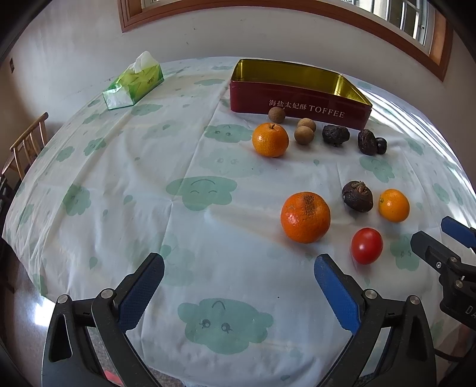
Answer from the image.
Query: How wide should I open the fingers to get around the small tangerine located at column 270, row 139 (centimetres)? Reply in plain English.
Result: The width across the small tangerine located at column 270, row 139 works out to 4.1 centimeters.
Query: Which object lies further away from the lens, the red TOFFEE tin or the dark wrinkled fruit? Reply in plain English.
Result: As for the red TOFFEE tin and the dark wrinkled fruit, the farther away is the red TOFFEE tin.
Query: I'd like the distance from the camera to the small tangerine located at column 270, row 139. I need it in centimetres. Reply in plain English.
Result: The distance between the lens and the small tangerine located at column 270, row 139 is 17.9 centimeters.
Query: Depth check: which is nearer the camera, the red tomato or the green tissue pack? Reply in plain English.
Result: For the red tomato versus the green tissue pack, closer to the camera is the red tomato.
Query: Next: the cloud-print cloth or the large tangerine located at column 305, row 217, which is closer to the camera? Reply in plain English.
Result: Depth-wise, of the cloud-print cloth and the large tangerine located at column 305, row 217, the nearer is the large tangerine.
